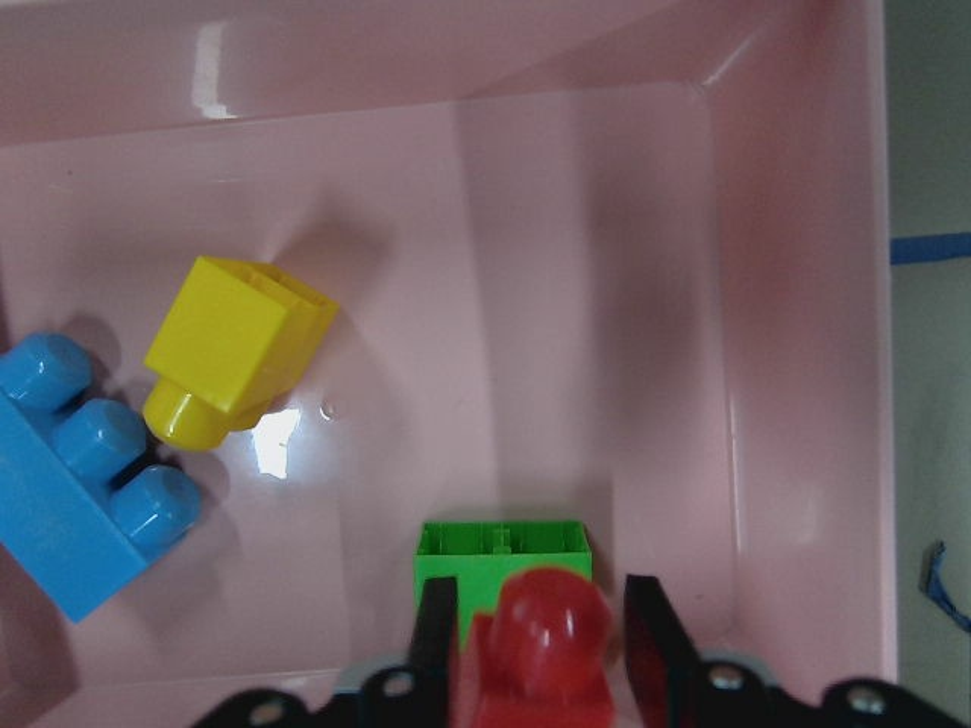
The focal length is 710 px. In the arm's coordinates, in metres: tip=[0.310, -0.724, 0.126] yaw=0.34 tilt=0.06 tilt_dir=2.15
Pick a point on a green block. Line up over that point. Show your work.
Green block: pixel (480, 554)
Going straight down, the gripper lands at: (540, 617)
Offset right in the image ≈ -0.017 m
Offset up in the image ≈ -0.017 m (as if seen from straight overhead; perspective puts the point's pixel above the landing spot)
Image right, in the arm's axes = (cos(yaw), sin(yaw)) = (cos(0.34), sin(0.34)) = (0.943, 0.333)
Image up, in the arm's axes = (-sin(yaw), cos(yaw)) = (-0.333, 0.943)
Move = offset right × image right + offset up × image up = -0.017 × (0.943, 0.333) + (-0.017) × (-0.333, 0.943) = (-0.010, -0.022) m
New position = tip + move = (0.310, -0.724) + (-0.010, -0.022) = (0.300, -0.746) m
Length of the move = √((-0.010)² + (-0.022)²) = 0.024 m
Lined up before moving (within 0.02 m)? 0.024 ≥ 0.02, so no
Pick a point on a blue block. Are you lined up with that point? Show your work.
Blue block: pixel (85, 531)
Going straight down, the gripper lands at: (540, 617)
Offset right in the image ≈ -0.157 m
Offset up in the image ≈ -0.004 m
Image right, in the arm's axes = (cos(yaw), sin(yaw)) = (cos(0.34), sin(0.34)) = (0.943, 0.333)
Image up, in the arm's axes = (-sin(yaw), cos(yaw)) = (-0.333, 0.943)
Move = offset right × image right + offset up × image up = -0.157 × (0.943, 0.333) + (-0.004) × (-0.333, 0.943) = (-0.147, -0.056) m
New position = tip + move = (0.310, -0.724) + (-0.147, -0.056) = (0.163, -0.780) m
Length of the move = √((-0.147)² + (-0.056)²) = 0.157 m
Lined up (within 0.02 m)? 0.157 ≥ 0.02, so no
